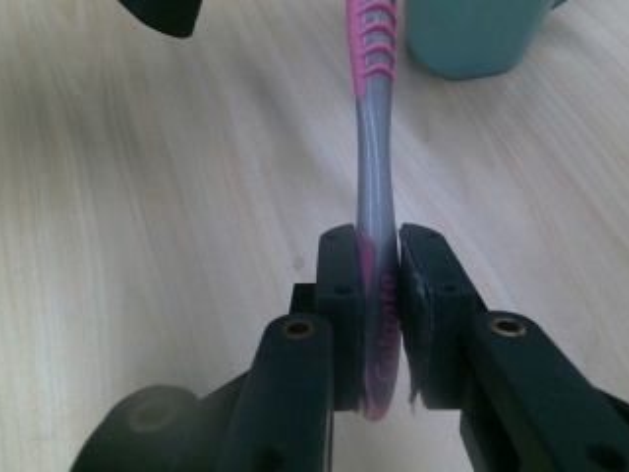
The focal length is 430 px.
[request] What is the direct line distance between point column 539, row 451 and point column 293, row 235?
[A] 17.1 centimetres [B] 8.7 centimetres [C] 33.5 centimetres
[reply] A
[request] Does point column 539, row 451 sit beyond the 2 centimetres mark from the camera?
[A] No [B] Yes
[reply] B
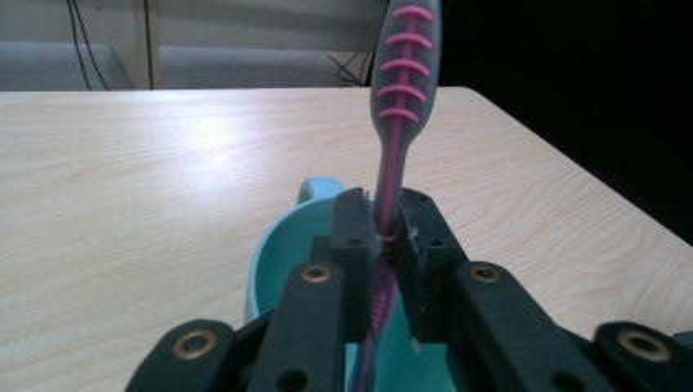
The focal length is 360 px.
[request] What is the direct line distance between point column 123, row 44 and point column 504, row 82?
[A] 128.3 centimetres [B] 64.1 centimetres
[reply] A
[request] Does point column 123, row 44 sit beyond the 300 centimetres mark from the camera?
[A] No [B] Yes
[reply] A
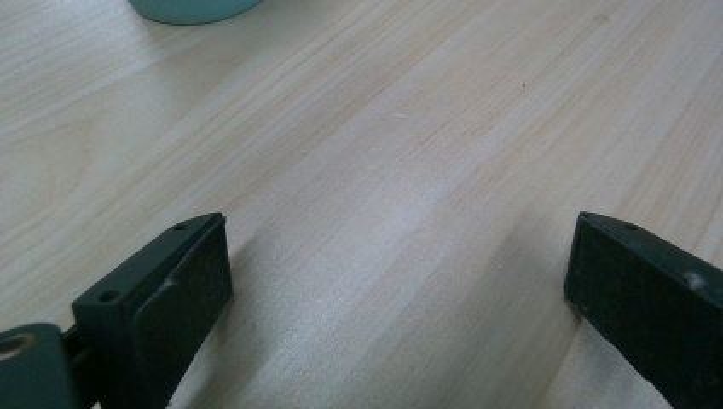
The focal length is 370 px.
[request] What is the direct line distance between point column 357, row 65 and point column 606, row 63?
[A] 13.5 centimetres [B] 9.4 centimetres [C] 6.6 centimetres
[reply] B
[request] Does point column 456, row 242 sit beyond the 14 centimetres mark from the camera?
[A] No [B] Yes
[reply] A
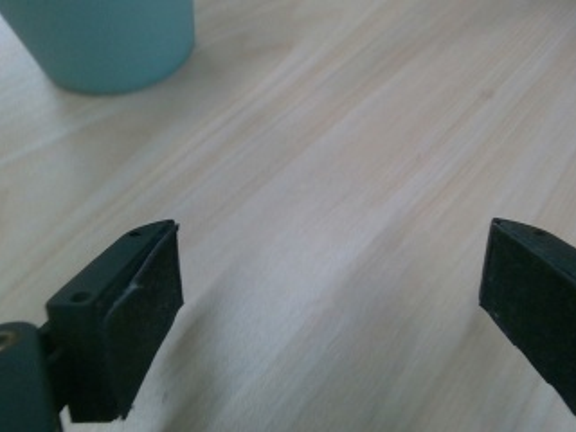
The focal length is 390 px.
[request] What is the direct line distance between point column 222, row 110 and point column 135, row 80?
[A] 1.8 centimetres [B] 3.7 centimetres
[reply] B
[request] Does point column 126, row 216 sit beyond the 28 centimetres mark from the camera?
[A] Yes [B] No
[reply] B
